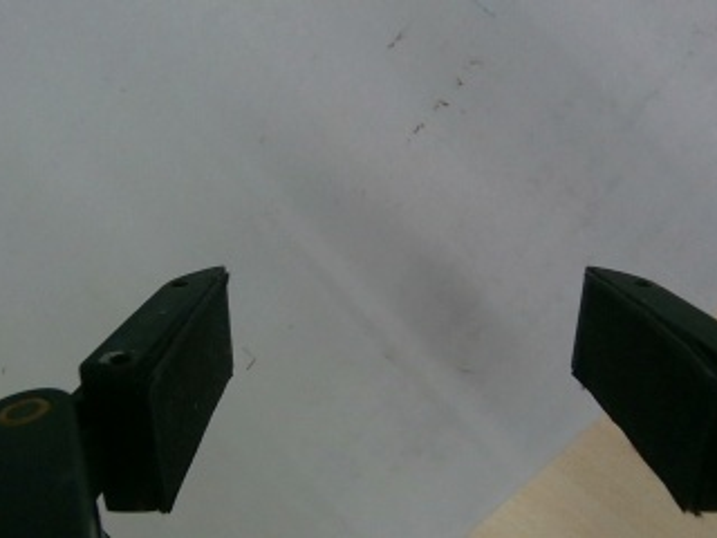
[request] In this picture, how far from the camera is the spot at pixel (x=688, y=281)?
[reply] ~16.4 centimetres
[request] In this picture, how far from the camera is the spot at pixel (x=603, y=388)?
[reply] ~9.4 centimetres
[request] In this picture, how far from the camera is the spot at pixel (x=496, y=61)?
[reply] ~16.7 centimetres
